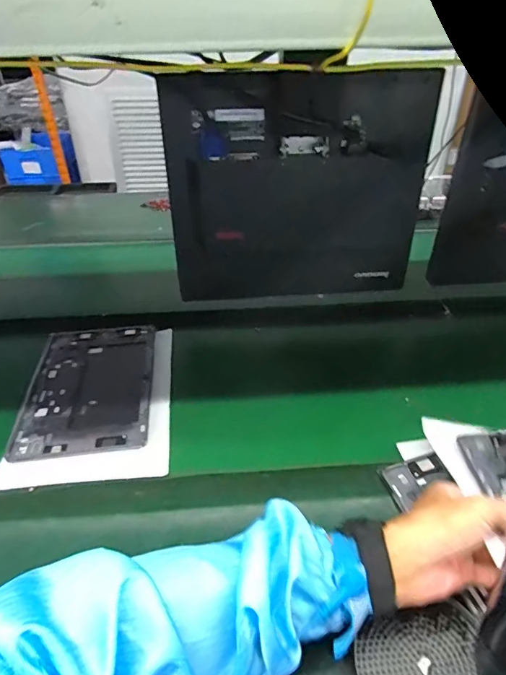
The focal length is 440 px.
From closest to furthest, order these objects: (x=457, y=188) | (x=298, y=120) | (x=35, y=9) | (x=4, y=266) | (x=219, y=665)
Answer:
(x=35, y=9) < (x=219, y=665) < (x=298, y=120) < (x=457, y=188) < (x=4, y=266)

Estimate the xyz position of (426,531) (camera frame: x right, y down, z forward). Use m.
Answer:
(0.127, 0.142, 0.322)

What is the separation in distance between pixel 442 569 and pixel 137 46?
40.0 centimetres

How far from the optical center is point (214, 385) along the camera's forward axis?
702 millimetres

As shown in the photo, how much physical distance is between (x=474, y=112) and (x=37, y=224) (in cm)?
101.6

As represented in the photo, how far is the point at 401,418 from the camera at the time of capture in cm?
56.0

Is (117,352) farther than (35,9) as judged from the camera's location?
Yes

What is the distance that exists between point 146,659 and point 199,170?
52.8cm

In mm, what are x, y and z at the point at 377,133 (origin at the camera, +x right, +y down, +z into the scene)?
(168, -276, 595)

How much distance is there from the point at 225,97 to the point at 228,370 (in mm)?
393

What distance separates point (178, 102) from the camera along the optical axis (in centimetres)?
55.5

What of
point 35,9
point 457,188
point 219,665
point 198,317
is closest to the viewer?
point 35,9

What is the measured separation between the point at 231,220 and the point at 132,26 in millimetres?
365

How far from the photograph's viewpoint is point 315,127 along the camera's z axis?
0.572 m

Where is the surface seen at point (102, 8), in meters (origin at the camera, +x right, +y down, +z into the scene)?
(-0.082, -0.180, 0.238)

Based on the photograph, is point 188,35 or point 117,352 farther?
point 117,352

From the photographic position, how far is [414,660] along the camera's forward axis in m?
0.360

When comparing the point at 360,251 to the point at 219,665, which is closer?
the point at 219,665

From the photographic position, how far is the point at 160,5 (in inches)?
9.48

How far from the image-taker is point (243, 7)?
0.245 metres

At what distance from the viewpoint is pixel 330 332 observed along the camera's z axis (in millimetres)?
728

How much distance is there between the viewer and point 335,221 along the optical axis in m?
0.655

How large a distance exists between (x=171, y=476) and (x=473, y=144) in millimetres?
597
